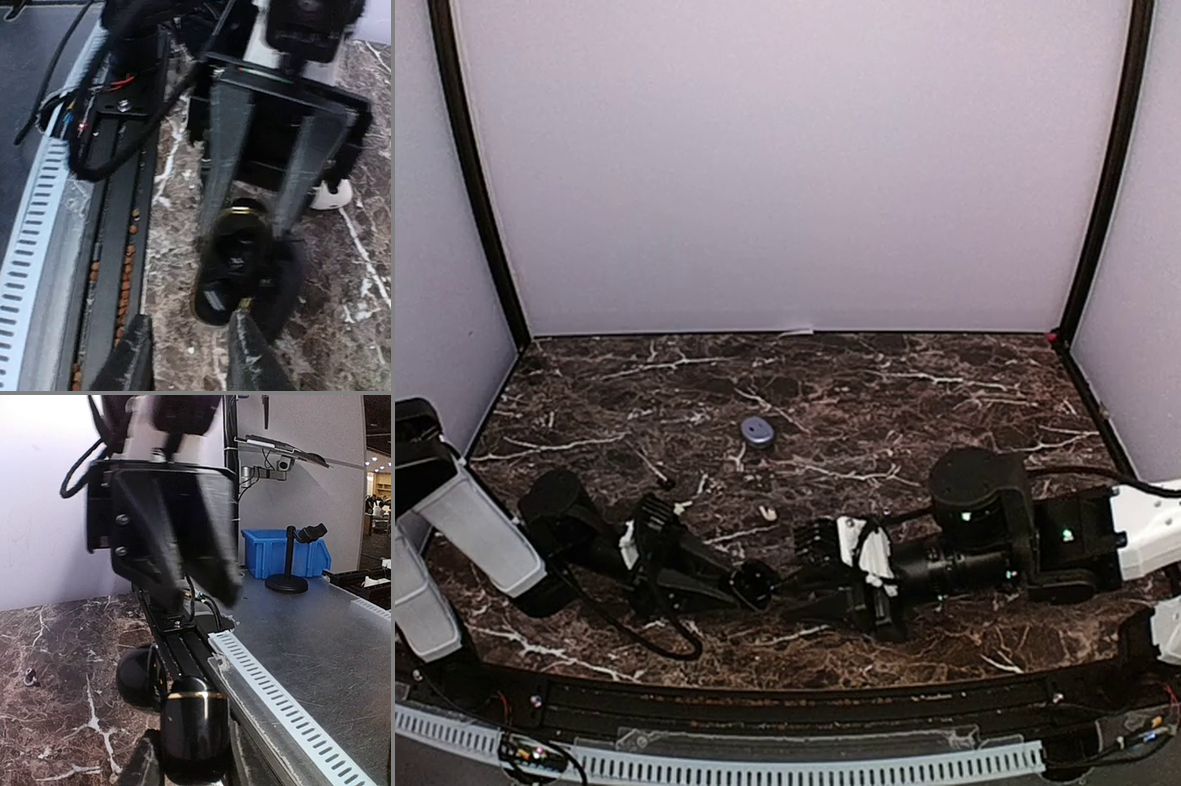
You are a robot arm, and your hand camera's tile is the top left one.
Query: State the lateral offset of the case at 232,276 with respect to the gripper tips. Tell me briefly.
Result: About 1.6 cm right, I think.
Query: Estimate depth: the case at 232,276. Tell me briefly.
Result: Roughly 13.2 cm.
